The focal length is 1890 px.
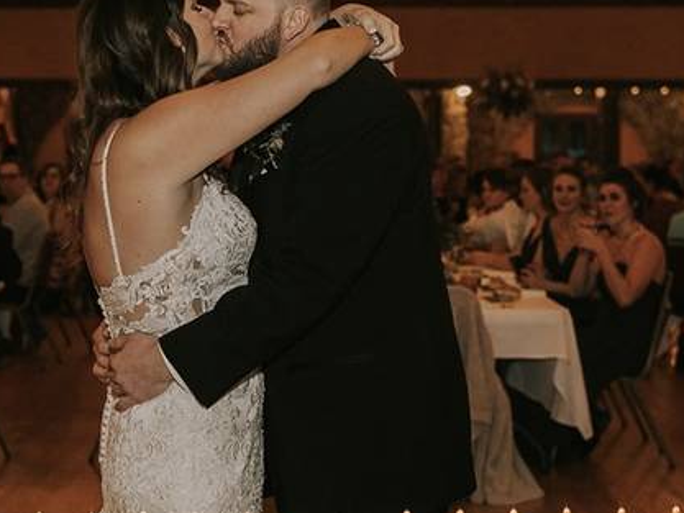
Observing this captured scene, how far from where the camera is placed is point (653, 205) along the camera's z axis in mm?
13158

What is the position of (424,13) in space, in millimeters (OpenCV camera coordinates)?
(1176, -3482, 27141)

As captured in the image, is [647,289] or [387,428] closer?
[387,428]

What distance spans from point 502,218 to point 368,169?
372 inches

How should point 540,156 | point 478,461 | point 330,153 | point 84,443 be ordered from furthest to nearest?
point 540,156
point 84,443
point 478,461
point 330,153

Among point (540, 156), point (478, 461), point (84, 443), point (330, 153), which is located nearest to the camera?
point (330, 153)

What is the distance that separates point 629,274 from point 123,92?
5.62 m

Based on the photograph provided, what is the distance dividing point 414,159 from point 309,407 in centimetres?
37

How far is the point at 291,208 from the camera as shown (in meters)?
2.53

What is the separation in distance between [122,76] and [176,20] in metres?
0.11

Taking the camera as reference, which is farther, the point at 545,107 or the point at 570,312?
the point at 545,107

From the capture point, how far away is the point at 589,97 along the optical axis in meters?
27.5

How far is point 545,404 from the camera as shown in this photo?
791 centimetres

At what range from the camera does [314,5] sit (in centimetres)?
260

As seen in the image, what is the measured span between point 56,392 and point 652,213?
14.7 ft

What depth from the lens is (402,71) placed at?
87.6 feet

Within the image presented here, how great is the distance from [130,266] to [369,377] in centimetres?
38

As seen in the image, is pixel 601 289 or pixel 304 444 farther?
pixel 601 289

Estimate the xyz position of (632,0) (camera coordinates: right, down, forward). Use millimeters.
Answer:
(4139, -3651, 27093)

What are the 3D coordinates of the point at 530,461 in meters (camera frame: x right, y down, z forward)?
(0.80, 0.87, 8.08)

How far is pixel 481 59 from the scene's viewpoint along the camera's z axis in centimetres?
2710

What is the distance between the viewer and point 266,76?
241 centimetres

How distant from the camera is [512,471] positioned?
23.7 ft
